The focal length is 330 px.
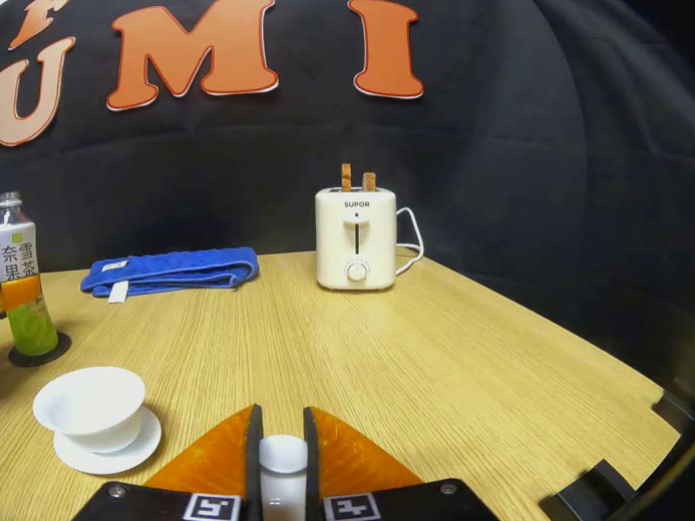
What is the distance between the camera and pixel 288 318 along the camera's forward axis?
1.319 feet

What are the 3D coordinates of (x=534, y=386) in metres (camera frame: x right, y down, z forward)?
(0.183, 0.126, 0.242)

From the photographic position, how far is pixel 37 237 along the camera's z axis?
51.2 centimetres

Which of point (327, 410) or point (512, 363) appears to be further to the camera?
point (512, 363)

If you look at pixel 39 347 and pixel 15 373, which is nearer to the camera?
pixel 15 373

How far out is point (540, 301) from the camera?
0.696 m

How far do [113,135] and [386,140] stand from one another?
603 mm

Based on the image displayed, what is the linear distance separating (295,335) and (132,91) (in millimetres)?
663

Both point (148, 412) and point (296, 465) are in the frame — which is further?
point (148, 412)

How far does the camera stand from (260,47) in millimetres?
524

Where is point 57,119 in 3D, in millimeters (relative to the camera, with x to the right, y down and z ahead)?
(-632, -392, 438)

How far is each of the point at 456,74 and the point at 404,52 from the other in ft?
0.448

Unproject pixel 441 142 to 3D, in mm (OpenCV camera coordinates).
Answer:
(231, -305, 681)

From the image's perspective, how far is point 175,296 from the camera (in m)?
0.469

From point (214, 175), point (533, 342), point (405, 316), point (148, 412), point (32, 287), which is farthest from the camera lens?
point (214, 175)

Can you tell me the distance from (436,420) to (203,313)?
1.126 feet

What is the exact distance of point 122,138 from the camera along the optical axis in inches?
20.52

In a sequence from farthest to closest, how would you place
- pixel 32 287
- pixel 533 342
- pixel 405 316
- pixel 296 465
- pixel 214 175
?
pixel 214 175 > pixel 405 316 > pixel 533 342 > pixel 32 287 > pixel 296 465

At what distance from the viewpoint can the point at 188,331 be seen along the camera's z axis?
1.160 ft

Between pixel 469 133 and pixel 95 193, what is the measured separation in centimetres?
88.5

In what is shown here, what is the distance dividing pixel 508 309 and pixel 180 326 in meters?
0.455

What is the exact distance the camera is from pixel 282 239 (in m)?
0.699

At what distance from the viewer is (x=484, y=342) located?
0.332 m
